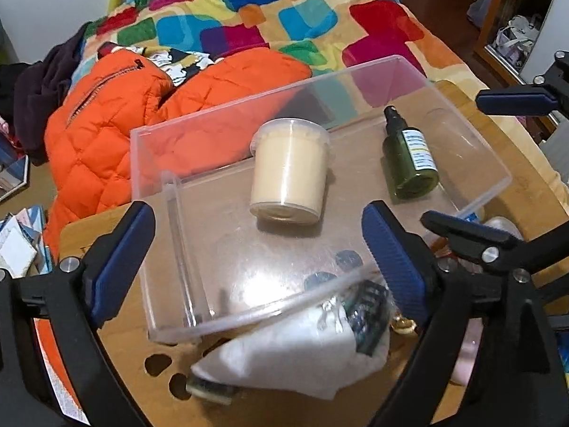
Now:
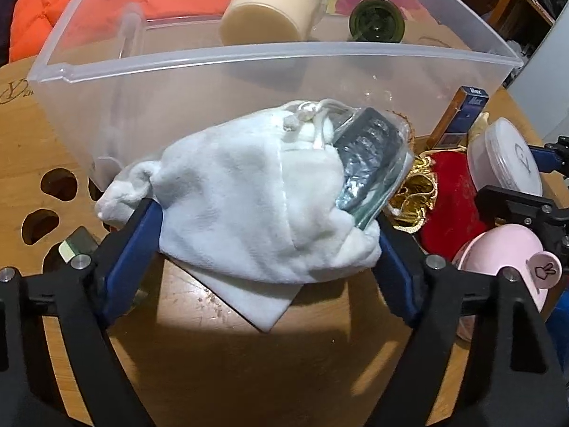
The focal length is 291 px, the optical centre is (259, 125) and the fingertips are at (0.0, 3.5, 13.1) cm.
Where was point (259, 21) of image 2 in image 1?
[282, 210]
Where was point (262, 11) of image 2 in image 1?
[283, 207]
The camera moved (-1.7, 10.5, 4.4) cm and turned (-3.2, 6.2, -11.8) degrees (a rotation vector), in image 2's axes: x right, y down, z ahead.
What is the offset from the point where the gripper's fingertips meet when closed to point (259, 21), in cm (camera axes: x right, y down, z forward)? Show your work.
Match in image 1: (282, 210)
Lens distortion: small
Without the rotation = (282, 210) rotated by (3.2, -6.2, 11.8) degrees = (235, 192)
Parallax in y = 192 - 21 = 171 px
Pixels from centre = 192 - 125 = 67 px
Depth = (focal length * move down - pixels from centre * move ahead) / parallax = (291 * 10.5 - 67 * 4.4) / 171 = (3055.5 - 294.8) / 171 = 2760.7 / 171 = 16.1 cm
Right of the camera ~ 0.0 cm
Down from the camera ~ -6.0 cm
Offset = (right, down, depth) - fingertips = (0.0, -6.0, 16.1) - (0.0, 3.5, 13.1) = (0.0, -9.5, 3.0) cm
Would the fingertips close on that exact spot? no
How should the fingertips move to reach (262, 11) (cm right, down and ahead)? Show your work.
Match in image 1: (283, 207)
Lens distortion: small
Without the rotation = (283, 207) rotated by (3.2, -6.2, 11.8) degrees = (236, 190)
Parallax in y = 190 - 11 = 179 px
Pixels from centre = 190 - 125 = 65 px
Depth = (focal length * move down - pixels from centre * move ahead) / parallax = (291 * 10.5 - 65 * 4.4) / 179 = (3055.5 - 286) / 179 = 2769.5 / 179 = 15.5 cm
Right of the camera ~ 0.2 cm
Down from the camera ~ -6.5 cm
Offset = (right, down, depth) - fingertips = (0.2, -6.5, 15.5) - (0.0, 3.5, 13.1) = (0.2, -10.0, 2.4) cm
Would the fingertips close on that exact spot? no
